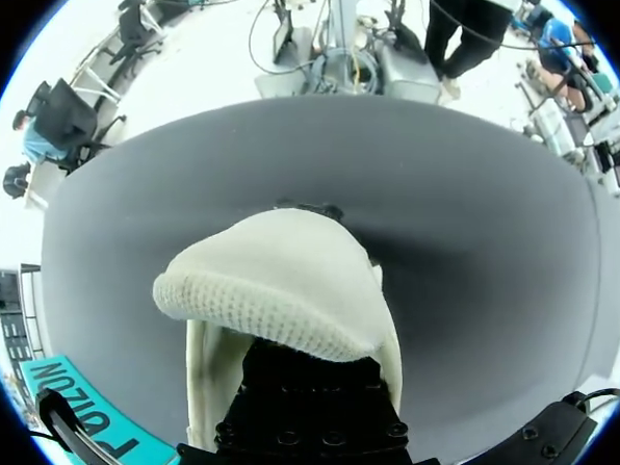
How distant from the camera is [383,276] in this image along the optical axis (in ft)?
0.446

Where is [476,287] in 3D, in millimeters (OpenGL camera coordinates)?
(124, -40, -125)

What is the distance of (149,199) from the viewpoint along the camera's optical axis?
173 mm

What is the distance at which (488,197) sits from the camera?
0.439ft

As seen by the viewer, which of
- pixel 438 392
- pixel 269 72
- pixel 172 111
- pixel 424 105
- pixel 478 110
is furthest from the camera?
pixel 172 111

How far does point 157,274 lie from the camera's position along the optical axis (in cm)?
15.9

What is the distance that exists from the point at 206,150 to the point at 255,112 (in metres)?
0.055

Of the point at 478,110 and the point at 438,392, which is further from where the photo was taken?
the point at 478,110

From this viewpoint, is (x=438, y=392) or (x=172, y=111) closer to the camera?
(x=438, y=392)

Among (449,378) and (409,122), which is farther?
(409,122)

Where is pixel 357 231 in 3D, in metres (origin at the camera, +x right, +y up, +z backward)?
(0.031, 0.001, -0.143)

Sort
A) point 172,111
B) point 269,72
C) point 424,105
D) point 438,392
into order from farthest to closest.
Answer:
point 172,111 > point 269,72 > point 424,105 > point 438,392

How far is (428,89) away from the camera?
65.0 cm

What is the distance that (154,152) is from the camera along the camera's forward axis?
0.183 metres

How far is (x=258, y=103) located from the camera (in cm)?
17.3

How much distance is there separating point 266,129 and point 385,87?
0.852 metres

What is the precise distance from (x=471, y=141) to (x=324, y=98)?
0.136 metres

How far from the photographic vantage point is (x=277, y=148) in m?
0.161

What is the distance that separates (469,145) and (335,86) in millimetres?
923

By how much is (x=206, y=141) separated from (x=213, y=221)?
0.078 m

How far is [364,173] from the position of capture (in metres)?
0.149

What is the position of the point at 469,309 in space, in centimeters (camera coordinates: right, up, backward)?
(11.7, -5.6, -12.3)

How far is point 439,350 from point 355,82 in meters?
0.978
